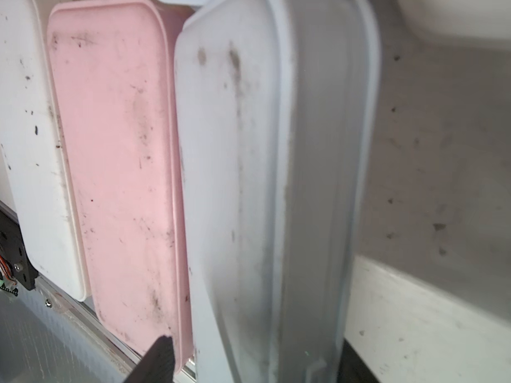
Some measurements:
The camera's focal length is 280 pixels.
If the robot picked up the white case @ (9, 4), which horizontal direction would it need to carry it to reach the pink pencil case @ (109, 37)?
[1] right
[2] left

1

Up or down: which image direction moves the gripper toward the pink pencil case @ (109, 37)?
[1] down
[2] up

2

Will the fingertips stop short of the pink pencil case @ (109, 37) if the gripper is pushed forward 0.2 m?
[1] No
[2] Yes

1

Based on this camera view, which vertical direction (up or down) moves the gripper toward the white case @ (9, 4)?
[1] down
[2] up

2

